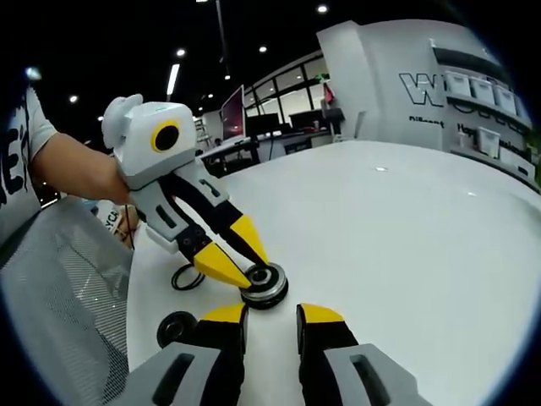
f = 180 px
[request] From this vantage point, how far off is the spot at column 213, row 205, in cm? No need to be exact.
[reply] About 15 cm
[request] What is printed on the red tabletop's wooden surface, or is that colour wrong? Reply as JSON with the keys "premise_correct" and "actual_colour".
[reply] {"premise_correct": false, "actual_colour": "white"}
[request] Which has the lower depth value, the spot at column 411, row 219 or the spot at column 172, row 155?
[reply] The spot at column 172, row 155
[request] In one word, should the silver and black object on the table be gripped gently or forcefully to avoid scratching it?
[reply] Gently
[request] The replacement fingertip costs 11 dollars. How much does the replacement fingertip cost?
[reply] The replacement fingertip costs 11 dollars.
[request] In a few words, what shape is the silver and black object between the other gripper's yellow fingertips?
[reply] round, like a disc
